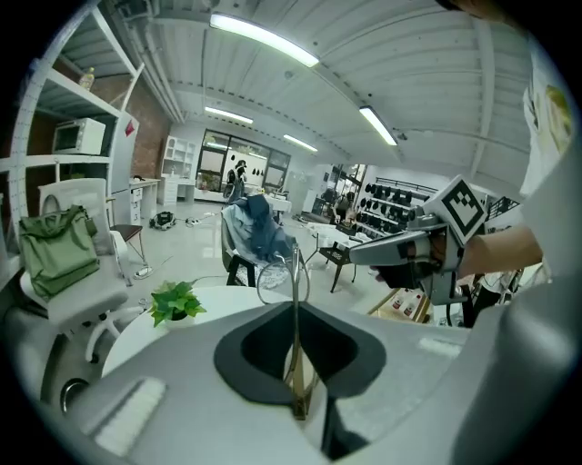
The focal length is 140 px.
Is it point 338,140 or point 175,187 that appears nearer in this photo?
point 175,187

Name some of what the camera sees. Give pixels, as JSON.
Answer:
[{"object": "glasses", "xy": [296, 313]}]

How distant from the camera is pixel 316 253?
2461 millimetres

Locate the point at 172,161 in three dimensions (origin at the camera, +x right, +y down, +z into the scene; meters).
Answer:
(-3.286, -2.009, 2.790)

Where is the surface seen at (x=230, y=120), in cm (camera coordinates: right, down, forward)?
(-189.0, -350.3, 328.8)

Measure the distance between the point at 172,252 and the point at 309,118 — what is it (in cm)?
367.2

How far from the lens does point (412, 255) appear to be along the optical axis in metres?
0.132

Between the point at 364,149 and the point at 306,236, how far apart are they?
294.9 centimetres

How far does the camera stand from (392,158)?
2985mm

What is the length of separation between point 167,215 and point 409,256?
2887mm

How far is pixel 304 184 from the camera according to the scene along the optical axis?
14.884 ft

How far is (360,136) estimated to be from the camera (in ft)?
8.802

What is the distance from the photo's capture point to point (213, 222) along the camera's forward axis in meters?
2.533

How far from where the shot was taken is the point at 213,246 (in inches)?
68.51

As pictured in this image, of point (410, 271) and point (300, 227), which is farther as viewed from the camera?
point (300, 227)

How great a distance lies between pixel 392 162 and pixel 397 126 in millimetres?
1664

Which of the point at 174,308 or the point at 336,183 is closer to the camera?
the point at 174,308

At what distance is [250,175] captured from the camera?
4.376 m
